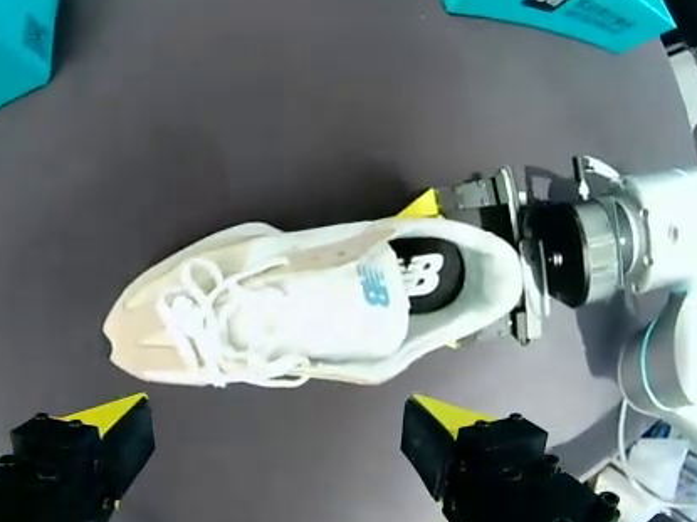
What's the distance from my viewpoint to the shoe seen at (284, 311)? 18.9 cm
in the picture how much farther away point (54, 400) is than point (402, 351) 3.2 cm
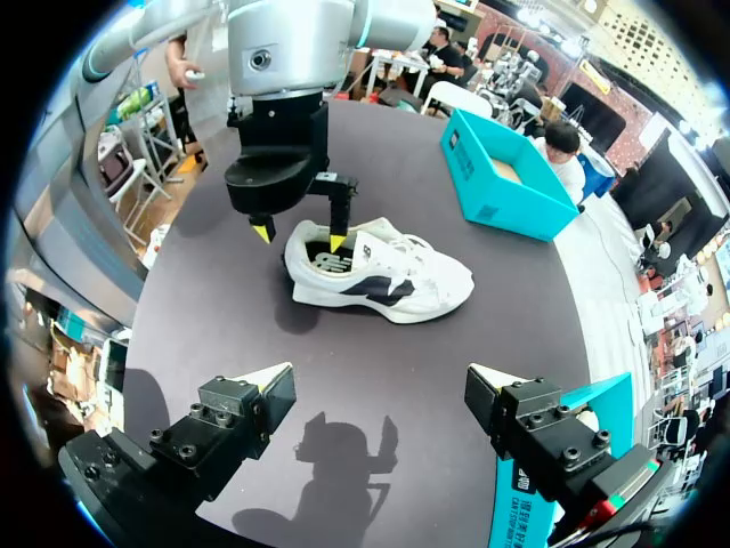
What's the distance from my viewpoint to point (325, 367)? 31.2 cm
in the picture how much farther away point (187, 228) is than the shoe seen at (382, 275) 5.5 cm
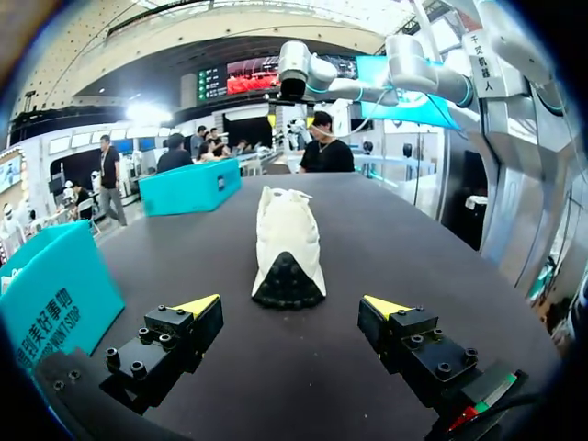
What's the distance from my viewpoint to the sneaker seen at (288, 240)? 19.2 cm
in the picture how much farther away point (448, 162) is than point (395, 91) 69.2 cm
